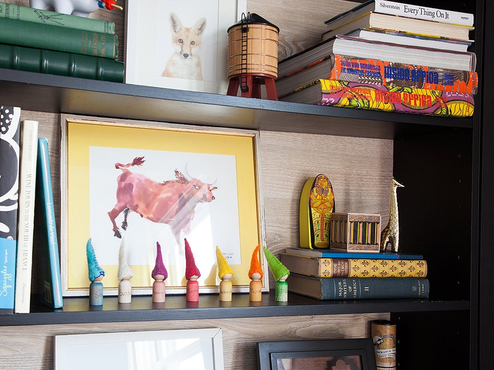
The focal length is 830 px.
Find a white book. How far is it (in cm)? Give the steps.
Location: (26, 215)
Opposite edges: (22, 312), (29, 121)
Apparent size = √((29 − 22)² + (312 − 121)²) = 191 px
Actual size ≈ 25.3 cm
Distance from the camera = focal length × actual size / apparent size = 830 × 25.3 / 191 = 109.9 cm
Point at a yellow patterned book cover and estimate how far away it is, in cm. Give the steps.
Location: (384, 98)
Opposite edges: (282, 98), (472, 105)
Apparent size = √((472 − 282)² + (105 − 98)²) = 190 px
Actual size ≈ 29.7 cm
Distance from the camera = focal length × actual size / apparent size = 830 × 29.7 / 190 = 129.7 cm
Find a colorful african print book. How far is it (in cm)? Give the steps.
Location: (378, 75)
Opposite edges: (278, 80), (477, 78)
Apparent size = √((477 − 278)² + (80 − 78)²) = 199 px
Actual size ≈ 31.4 cm
Distance from the camera = focal length × actual size / apparent size = 830 × 31.4 / 199 = 131.0 cm
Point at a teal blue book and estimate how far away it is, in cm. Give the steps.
Location: (47, 228)
Opposite edges: (41, 137), (53, 307)
Apparent size = √((53 − 41)² + (307 − 137)²) = 170 px
Actual size ≈ 23.4 cm
Distance from the camera = focal length × actual size / apparent size = 830 × 23.4 / 170 = 114.2 cm
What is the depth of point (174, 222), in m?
1.349
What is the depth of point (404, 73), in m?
1.312
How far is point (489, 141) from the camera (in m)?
1.349
